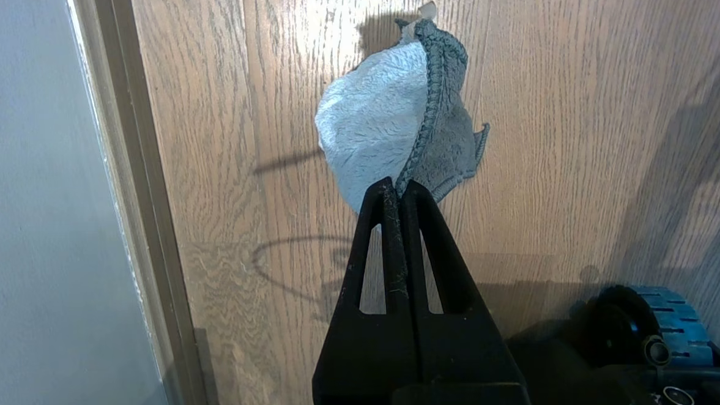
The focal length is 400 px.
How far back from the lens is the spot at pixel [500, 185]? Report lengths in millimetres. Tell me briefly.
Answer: Its depth is about 500 mm.
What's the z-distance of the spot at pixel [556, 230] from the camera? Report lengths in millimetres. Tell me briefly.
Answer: The depth is 522 mm.
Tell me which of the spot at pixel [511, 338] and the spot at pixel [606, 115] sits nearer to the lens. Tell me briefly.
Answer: The spot at pixel [606, 115], by the look of it.
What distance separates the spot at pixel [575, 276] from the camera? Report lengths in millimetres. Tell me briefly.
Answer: Close to 547 mm.
